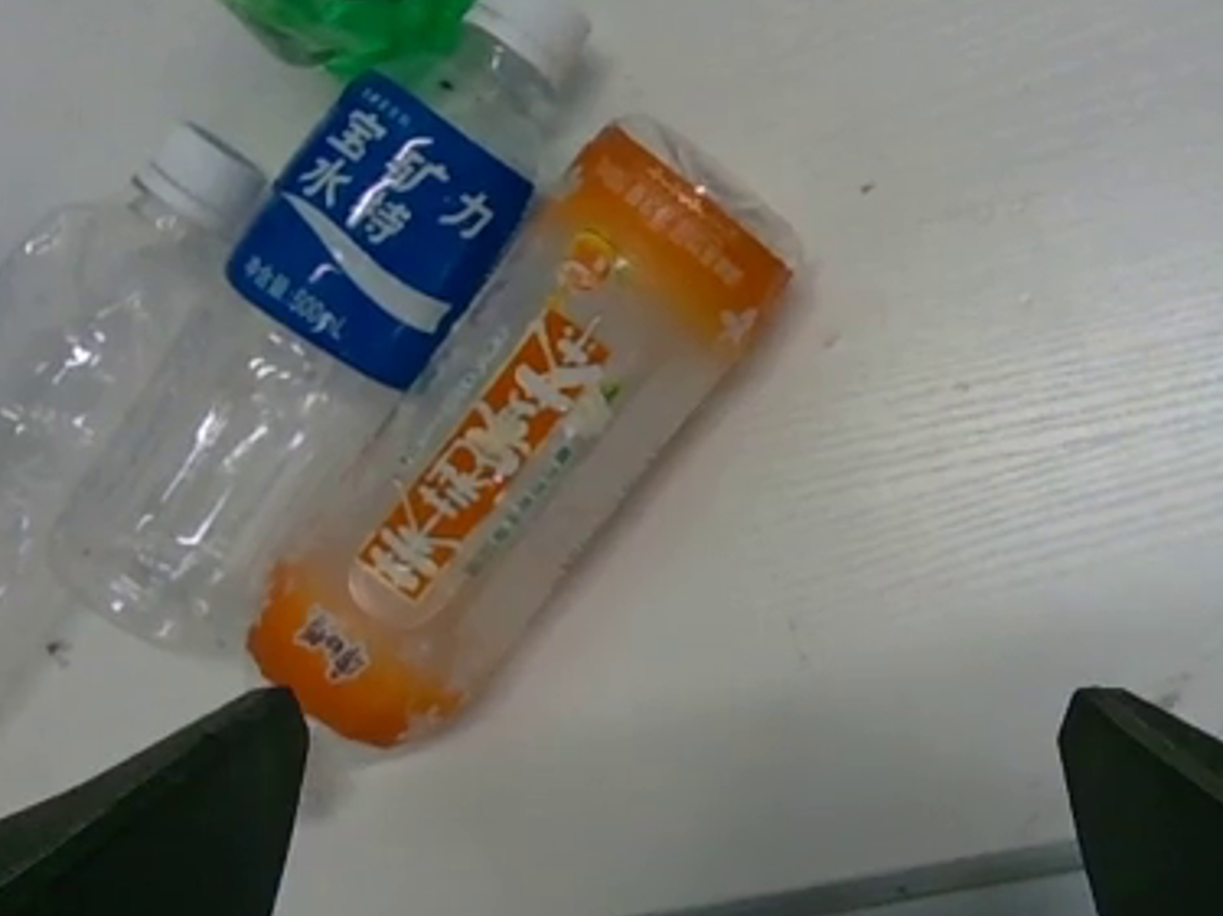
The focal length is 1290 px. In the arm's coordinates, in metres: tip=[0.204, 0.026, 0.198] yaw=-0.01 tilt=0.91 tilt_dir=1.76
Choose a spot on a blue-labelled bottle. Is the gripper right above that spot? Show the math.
Blue-labelled bottle: pixel (392, 213)
Going straight down, the gripper lands at: (880, 630)
Offset right in the picture ≈ -0.115 m
Offset up in the picture ≈ 0.110 m
Picture right, in the arm's axes = (cos(yaw), sin(yaw)) = (cos(-0.01), sin(-0.01)) = (1.000, -0.010)
Picture up, in the arm's axes = (-sin(yaw), cos(yaw)) = (0.010, 1.000)
Move = offset right × picture right + offset up × picture up = -0.115 × (1.000, -0.010) + 0.110 × (0.010, 1.000) = (-0.114, 0.111) m
Target = tip + move = (0.204, 0.026) + (-0.114, 0.111) = (0.090, 0.137) m
Length of the move = √((-0.114)² + 0.111²) = 0.159 m
Lined up (within 0.02 m)? 0.159 ≥ 0.02, so no
